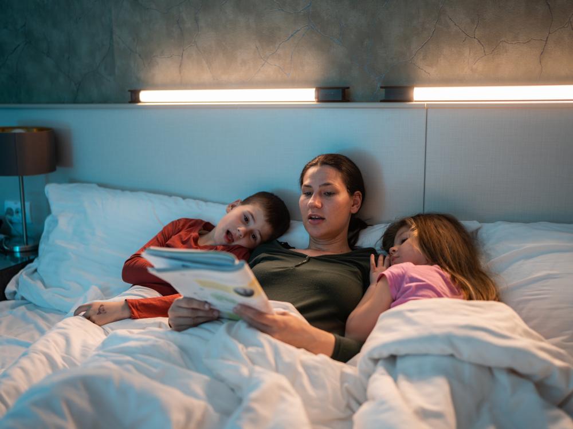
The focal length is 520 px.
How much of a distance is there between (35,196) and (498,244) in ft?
7.38

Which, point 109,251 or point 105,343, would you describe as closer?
point 105,343

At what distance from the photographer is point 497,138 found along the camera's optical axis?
5.67ft

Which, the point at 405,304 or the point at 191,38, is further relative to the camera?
the point at 191,38

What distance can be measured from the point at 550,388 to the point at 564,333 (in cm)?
31

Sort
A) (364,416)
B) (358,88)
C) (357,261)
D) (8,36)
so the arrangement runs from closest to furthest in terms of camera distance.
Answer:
(364,416) → (357,261) → (358,88) → (8,36)

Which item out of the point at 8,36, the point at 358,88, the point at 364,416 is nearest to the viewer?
the point at 364,416

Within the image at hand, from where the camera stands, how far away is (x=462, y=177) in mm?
1780

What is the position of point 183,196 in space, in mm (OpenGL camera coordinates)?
(-449, 78, -2271)

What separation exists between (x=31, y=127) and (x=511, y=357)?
2331 millimetres

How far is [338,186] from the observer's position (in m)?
1.73

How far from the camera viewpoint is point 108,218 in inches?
85.5

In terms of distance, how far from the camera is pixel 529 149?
5.60 feet

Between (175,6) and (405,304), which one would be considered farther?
(175,6)

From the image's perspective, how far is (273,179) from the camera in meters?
2.06

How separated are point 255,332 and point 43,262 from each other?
4.43ft

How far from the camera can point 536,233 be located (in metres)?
1.59

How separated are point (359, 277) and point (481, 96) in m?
0.75

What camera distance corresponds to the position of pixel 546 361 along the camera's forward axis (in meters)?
1.03

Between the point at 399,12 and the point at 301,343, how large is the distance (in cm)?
127

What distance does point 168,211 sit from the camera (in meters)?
2.13

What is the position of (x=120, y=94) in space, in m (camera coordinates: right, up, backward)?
(-0.80, 0.58, -2.51)

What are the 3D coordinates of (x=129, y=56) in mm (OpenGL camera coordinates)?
(-731, 737, -2441)
